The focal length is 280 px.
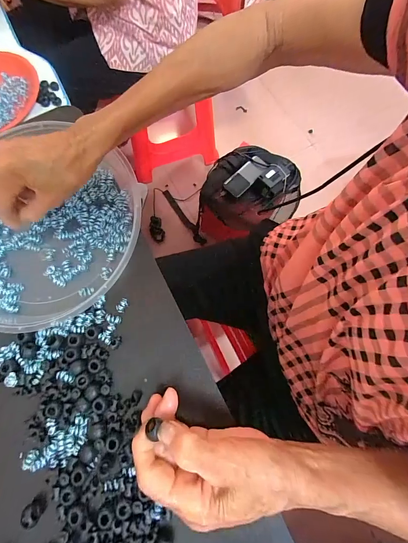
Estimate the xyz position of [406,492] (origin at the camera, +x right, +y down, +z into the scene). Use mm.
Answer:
(167, 179, 291)

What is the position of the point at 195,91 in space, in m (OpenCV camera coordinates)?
(-0.010, -0.192, 0.266)

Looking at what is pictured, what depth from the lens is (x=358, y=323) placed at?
0.268 meters

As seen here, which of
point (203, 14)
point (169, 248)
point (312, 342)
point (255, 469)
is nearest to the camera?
point (255, 469)

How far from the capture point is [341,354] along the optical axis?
0.323m

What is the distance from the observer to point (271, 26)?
0.238 meters

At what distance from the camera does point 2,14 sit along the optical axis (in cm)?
48.2

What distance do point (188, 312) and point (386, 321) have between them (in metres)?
0.331

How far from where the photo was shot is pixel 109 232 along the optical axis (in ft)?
1.004

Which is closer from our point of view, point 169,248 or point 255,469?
point 255,469

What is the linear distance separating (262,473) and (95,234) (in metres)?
0.256

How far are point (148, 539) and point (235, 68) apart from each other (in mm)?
432

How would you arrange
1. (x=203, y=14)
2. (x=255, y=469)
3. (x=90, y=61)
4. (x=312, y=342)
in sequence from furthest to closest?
(x=203, y=14) > (x=90, y=61) > (x=312, y=342) > (x=255, y=469)

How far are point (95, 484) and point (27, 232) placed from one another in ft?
0.837

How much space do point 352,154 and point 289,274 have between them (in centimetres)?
109.0

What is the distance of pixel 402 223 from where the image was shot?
8.53 inches

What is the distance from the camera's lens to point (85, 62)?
1.927ft

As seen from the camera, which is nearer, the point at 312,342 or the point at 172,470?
the point at 172,470

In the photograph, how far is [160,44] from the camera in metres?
0.556

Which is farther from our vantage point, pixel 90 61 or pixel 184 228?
pixel 184 228

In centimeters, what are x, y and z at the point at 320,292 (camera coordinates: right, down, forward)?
(12.5, 1.6, 32.9)

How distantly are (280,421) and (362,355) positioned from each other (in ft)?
0.780

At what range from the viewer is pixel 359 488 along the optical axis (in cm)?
27.8
